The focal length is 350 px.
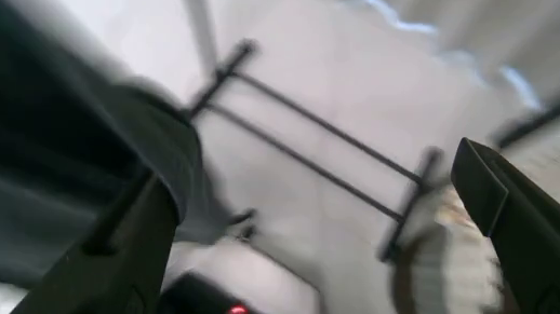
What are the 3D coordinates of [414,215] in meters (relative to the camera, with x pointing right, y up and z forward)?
(0.397, -0.172, 1.011)

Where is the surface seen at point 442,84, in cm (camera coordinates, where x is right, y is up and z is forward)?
(56.0, 25.0, 117.7)

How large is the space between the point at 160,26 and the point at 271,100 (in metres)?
0.465

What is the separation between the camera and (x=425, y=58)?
1209mm

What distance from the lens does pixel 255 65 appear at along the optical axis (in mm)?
1173

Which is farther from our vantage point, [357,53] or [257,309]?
[357,53]

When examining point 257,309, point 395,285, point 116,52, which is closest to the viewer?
point 257,309

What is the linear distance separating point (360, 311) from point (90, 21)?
1.241 metres

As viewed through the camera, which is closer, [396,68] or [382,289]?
[382,289]

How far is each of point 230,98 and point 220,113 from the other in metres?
0.062

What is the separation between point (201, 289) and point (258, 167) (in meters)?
0.420

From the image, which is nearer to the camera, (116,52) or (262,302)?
(262,302)

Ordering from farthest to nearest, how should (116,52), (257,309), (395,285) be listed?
(116,52)
(395,285)
(257,309)

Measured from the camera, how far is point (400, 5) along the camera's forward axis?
121.4 centimetres

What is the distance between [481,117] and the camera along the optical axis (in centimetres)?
113.7

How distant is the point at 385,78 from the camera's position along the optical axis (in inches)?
46.43

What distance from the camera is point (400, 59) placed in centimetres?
120.5

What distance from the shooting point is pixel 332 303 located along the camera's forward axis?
0.947 m

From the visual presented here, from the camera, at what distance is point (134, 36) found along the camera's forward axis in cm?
118.6

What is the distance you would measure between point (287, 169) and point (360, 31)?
58.3 centimetres

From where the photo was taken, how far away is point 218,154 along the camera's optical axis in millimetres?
1064

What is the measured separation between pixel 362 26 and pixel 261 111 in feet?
1.638

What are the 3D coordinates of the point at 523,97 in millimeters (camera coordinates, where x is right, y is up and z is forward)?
(837, 204, 1152)
